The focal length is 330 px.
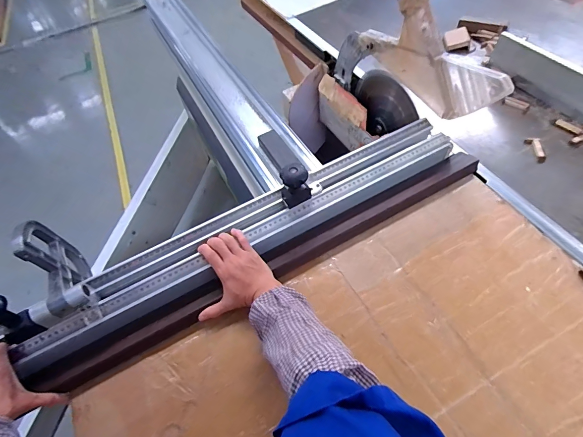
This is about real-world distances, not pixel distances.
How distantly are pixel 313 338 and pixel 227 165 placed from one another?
0.920 metres

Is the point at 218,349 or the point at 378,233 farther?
the point at 378,233

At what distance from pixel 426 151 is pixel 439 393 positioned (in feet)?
1.432

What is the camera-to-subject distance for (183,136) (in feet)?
5.305

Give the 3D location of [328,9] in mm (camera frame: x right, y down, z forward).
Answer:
(131, -743, 1173)

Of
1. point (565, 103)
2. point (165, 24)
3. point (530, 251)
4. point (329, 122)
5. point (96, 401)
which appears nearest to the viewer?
point (96, 401)

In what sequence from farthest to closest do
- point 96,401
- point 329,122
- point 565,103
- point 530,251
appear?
point 329,122
point 565,103
point 530,251
point 96,401

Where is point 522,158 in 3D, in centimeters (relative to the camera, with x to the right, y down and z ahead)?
(49.5, -12.8, 70.9)

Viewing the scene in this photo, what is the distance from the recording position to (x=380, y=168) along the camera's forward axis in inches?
25.41

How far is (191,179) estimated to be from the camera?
6.000 ft

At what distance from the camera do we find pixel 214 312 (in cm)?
55.3

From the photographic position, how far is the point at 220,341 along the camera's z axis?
54.8 centimetres

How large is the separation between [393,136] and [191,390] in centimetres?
59.3

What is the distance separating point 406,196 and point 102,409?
63.4 centimetres

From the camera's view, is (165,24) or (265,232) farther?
(165,24)

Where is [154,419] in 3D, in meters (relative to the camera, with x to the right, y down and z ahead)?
(-0.201, 0.296, 0.487)

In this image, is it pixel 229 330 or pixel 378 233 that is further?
pixel 378 233

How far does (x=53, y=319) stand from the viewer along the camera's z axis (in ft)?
1.672

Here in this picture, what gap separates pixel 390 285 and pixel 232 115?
2.413ft

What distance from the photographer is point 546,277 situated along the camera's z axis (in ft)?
1.816

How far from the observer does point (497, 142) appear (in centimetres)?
75.1

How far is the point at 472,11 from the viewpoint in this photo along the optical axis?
1.066 metres

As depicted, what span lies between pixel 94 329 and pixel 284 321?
33.1 cm
